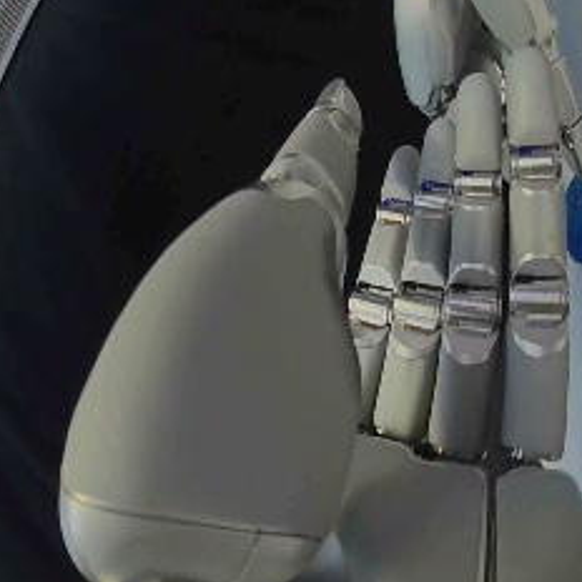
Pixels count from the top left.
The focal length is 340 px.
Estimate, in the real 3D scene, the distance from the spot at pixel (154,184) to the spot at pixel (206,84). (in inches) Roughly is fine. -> Approximately 8 inches.
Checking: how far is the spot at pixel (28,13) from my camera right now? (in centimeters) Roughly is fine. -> Approximately 94 centimeters.
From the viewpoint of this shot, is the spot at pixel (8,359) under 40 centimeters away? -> No.
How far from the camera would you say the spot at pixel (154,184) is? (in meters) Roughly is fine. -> Approximately 0.68 meters.
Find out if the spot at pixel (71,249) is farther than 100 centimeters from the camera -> No.
